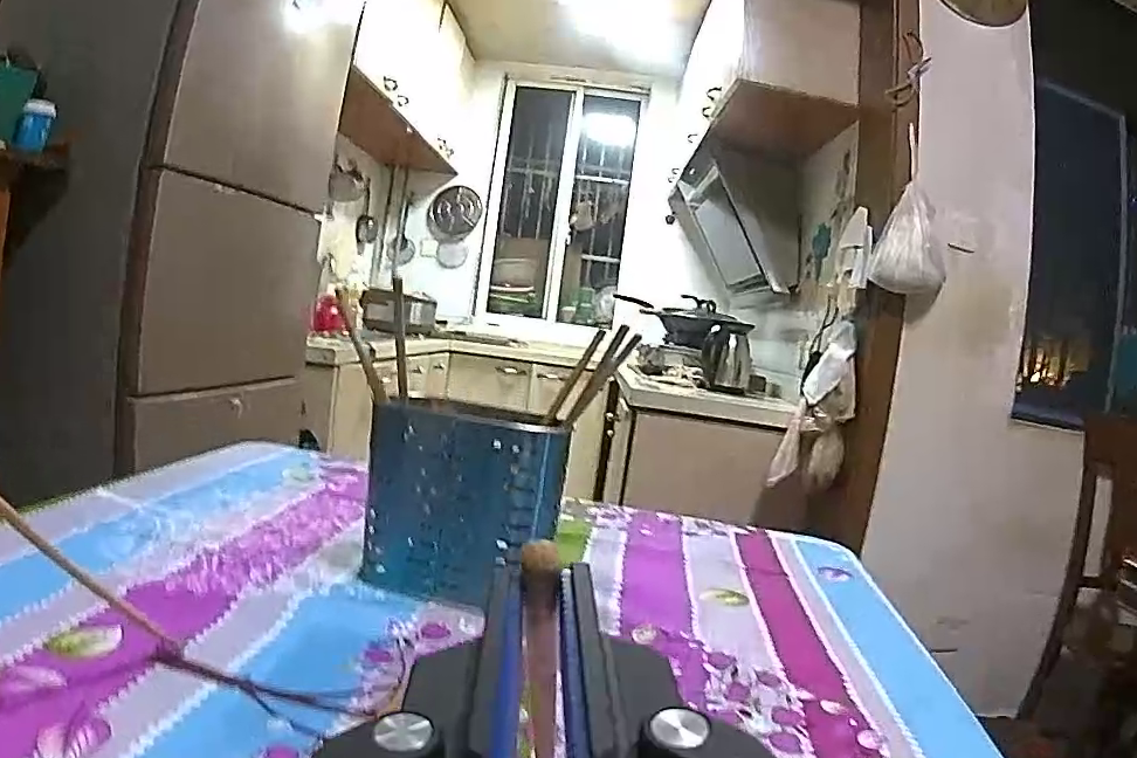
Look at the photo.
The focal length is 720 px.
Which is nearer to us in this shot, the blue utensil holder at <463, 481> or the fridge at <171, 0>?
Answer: blue utensil holder
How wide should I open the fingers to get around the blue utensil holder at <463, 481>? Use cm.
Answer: 14.4
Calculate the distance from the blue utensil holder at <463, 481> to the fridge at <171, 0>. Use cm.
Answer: 97.4
